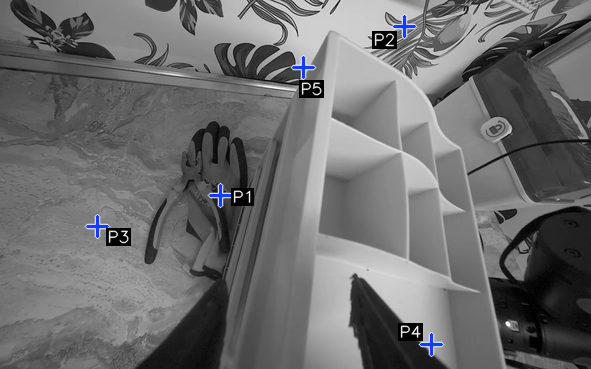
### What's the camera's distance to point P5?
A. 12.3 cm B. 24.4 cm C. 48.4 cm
C

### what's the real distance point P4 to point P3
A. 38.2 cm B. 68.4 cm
A

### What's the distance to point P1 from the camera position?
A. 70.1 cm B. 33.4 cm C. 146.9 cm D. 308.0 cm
B

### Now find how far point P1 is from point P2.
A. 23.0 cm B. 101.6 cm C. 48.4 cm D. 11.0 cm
C

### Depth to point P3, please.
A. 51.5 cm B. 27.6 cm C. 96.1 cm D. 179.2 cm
B

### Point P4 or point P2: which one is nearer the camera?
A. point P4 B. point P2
A

